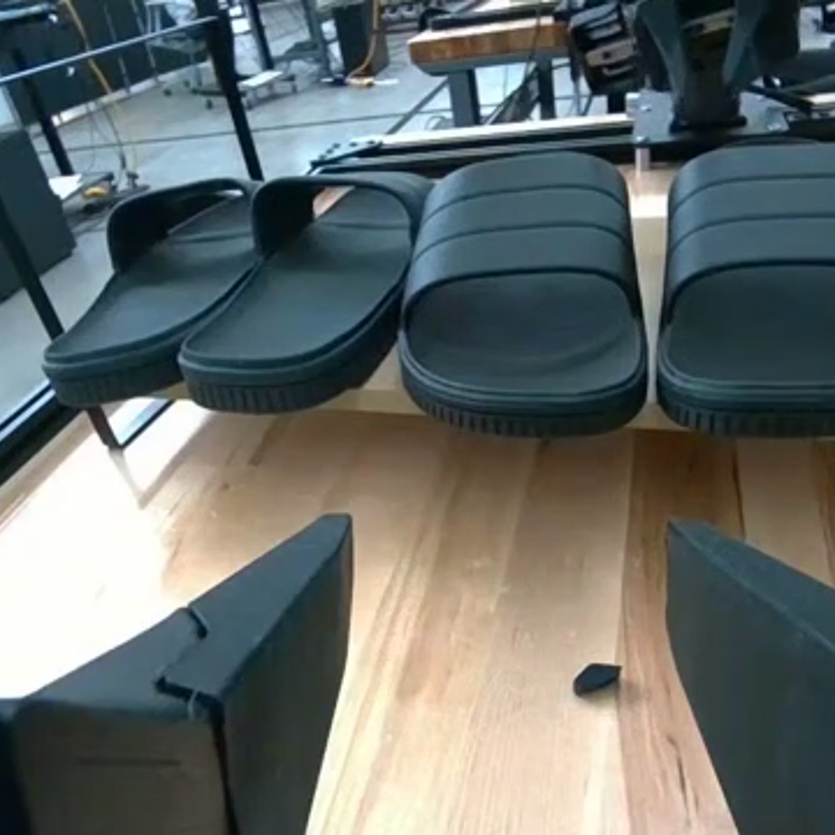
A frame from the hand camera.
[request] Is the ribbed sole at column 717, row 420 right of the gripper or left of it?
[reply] right
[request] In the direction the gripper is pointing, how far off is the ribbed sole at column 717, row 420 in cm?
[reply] 13.3 centimetres
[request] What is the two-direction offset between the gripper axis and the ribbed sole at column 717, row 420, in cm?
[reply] right 7.5 centimetres, then down 2.7 centimetres
